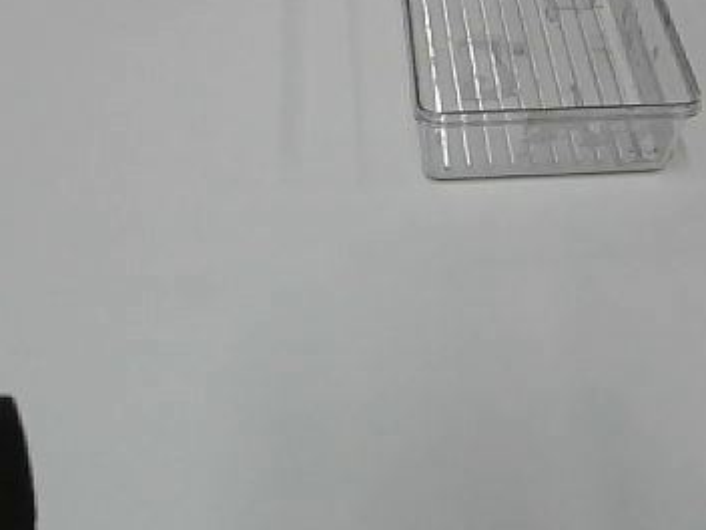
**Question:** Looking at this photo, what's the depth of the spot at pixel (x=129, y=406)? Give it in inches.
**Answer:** 16.1 inches.

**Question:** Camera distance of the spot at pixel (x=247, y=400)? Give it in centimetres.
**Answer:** 40.8 centimetres.

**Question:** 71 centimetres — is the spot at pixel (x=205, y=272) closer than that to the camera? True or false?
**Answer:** True.

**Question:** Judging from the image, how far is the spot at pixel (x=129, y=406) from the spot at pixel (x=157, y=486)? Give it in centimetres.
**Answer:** 3.8 centimetres.

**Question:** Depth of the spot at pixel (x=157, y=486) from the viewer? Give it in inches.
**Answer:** 15.2 inches.

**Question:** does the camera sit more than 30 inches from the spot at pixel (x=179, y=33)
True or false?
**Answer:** False.

